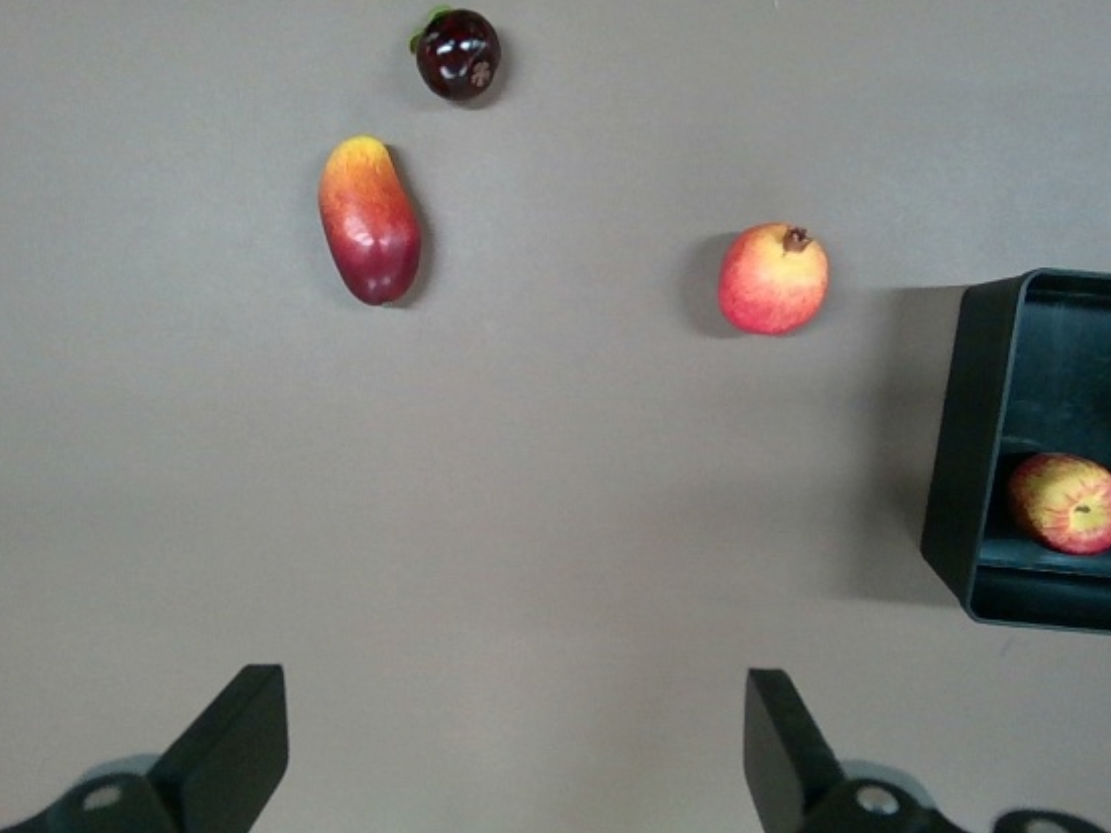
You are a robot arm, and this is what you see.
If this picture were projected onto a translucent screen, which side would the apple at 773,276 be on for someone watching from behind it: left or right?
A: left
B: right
A

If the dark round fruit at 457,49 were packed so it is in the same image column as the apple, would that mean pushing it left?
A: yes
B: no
B

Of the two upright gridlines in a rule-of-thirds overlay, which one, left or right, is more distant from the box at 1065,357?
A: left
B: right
A

